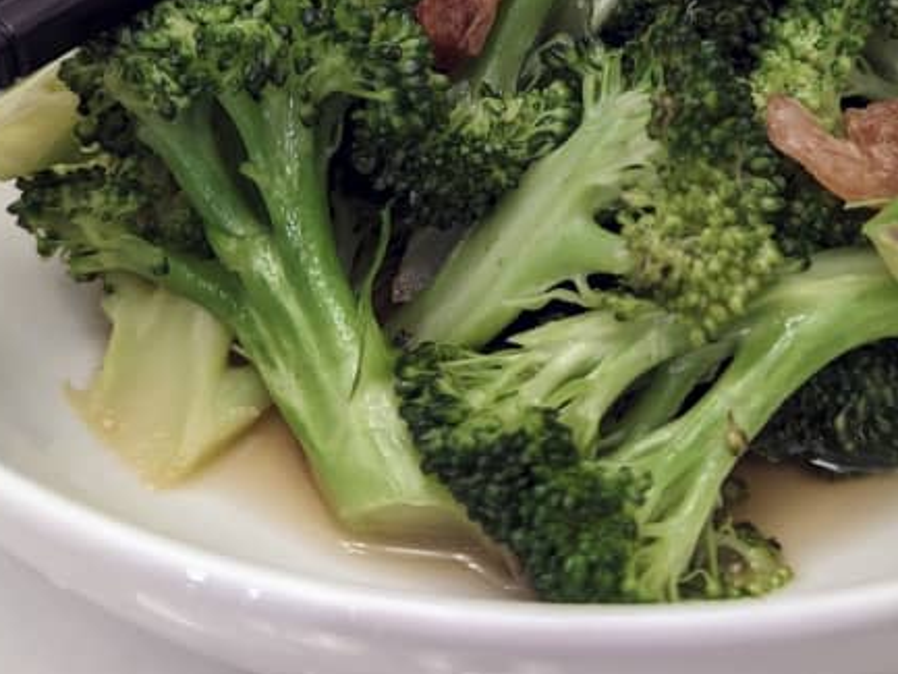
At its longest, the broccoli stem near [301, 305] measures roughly 60 mm.
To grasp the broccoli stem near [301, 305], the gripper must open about 16 mm.
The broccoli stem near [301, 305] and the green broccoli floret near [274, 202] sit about 14 mm from each other.
